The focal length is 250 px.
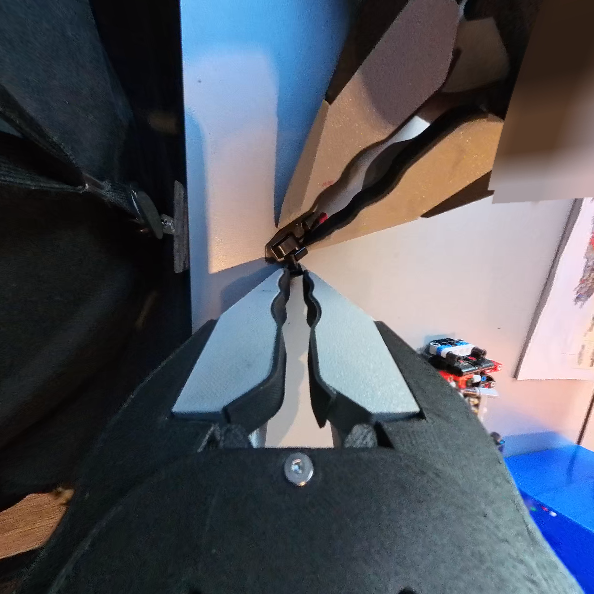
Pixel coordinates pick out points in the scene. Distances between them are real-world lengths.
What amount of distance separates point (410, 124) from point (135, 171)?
16.8cm

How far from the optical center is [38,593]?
1.51 inches

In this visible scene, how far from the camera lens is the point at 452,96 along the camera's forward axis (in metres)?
0.108

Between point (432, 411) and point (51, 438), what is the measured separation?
25.6cm

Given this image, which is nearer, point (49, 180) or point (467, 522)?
point (467, 522)

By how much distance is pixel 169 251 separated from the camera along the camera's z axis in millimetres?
141

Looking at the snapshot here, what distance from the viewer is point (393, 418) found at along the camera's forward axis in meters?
0.064

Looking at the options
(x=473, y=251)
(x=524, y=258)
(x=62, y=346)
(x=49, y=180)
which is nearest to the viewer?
(x=49, y=180)

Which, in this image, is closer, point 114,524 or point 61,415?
point 114,524

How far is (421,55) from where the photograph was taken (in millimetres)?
80

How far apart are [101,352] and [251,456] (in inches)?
5.28

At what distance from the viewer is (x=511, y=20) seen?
0.074 meters

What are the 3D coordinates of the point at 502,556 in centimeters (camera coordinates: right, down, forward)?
(3.3, 4.1, 4.0)

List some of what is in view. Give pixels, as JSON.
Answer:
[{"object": "small black pin", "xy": [294, 269]}]

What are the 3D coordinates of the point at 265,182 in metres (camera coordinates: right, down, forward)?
(-0.018, -0.063, 0.139)

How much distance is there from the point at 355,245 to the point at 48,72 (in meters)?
0.155

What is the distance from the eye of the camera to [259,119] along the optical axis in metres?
0.131

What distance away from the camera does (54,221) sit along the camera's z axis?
9.5 cm
